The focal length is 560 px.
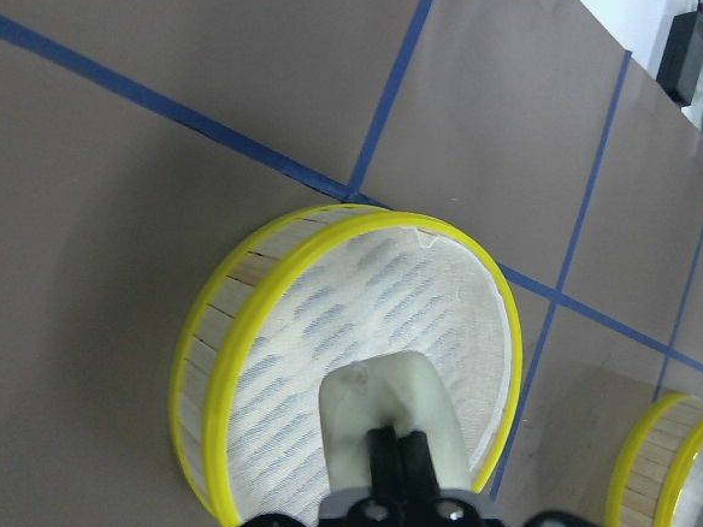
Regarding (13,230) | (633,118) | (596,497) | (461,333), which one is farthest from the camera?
(596,497)

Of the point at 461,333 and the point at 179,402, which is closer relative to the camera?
the point at 179,402

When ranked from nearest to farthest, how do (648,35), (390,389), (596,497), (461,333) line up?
(390,389) → (461,333) → (596,497) → (648,35)

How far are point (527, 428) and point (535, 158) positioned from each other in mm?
237

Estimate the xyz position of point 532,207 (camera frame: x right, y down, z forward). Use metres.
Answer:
(0.150, -0.046, 0.460)

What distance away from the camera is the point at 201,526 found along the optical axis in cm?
32.7

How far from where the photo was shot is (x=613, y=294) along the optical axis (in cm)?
54.6

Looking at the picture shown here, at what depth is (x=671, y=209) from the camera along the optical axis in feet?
1.937

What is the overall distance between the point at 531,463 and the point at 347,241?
1.098 feet

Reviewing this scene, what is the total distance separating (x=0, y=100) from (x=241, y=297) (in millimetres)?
137

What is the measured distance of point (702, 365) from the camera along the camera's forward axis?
2.234 feet

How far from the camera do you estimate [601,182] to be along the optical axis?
0.511m

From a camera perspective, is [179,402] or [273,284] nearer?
[273,284]

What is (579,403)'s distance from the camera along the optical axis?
0.537m

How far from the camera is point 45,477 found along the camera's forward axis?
10.86 inches

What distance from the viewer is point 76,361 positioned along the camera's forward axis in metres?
0.278

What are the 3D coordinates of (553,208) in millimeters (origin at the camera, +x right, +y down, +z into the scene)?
(173, -47, 476)

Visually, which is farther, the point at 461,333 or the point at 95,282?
the point at 461,333

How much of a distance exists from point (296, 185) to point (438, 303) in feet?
0.388

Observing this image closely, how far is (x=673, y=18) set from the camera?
25.95 inches

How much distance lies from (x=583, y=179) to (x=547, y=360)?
0.540 ft

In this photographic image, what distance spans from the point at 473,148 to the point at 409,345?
0.159 metres

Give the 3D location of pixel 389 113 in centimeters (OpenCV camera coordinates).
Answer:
(2.5, -9.9, 36.7)
